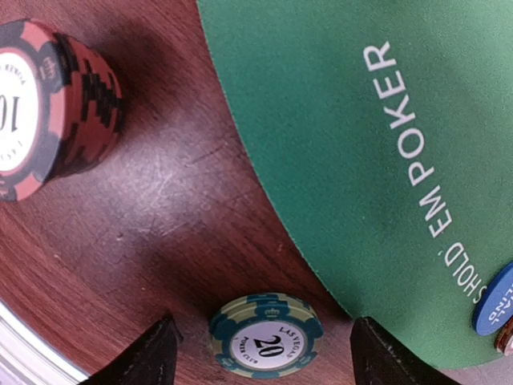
Prompt: What left-right and up-down translation of the end effector aligns it with the blue poker chip @ (266, 334), leaving depth alone (m)? Reply in plain English.
Response: The planar move that aligns the end effector with the blue poker chip @ (266, 334) is 0.000 meters right and 0.009 meters up.

